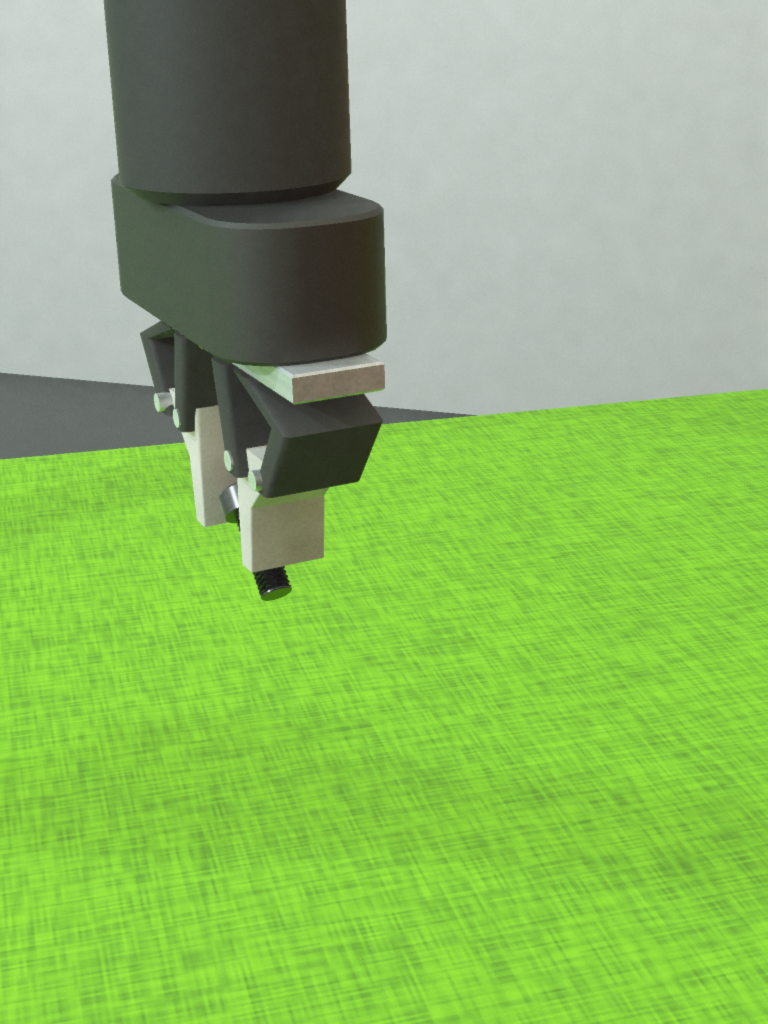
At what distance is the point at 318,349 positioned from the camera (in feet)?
0.962

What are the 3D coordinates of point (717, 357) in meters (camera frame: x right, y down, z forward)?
(0.813, -0.376, 3.615)

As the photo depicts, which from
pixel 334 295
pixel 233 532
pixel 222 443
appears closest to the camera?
pixel 334 295

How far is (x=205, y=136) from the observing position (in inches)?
11.64

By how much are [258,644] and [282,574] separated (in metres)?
0.315

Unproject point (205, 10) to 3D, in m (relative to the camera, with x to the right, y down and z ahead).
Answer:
(-0.035, -0.097, 0.287)

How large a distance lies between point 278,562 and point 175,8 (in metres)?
0.120

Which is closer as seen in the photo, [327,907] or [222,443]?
[222,443]

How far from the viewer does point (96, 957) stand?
1.514ft

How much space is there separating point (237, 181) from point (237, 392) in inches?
1.80

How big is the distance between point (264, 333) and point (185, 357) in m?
0.057

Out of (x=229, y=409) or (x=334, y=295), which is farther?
(x=229, y=409)

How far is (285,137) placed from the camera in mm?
299

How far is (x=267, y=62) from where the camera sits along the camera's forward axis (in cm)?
29.2

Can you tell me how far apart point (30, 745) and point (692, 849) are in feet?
0.836

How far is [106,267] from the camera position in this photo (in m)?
3.992

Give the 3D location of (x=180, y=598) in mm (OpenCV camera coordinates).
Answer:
(-96, 41, 703)

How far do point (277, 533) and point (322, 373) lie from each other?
5.5cm

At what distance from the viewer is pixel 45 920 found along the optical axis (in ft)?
1.570

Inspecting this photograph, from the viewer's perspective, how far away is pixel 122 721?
59.6 centimetres

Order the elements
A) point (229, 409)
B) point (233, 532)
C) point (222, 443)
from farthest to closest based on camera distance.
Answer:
point (233, 532), point (222, 443), point (229, 409)

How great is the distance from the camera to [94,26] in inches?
147.88

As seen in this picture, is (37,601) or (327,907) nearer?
(327,907)
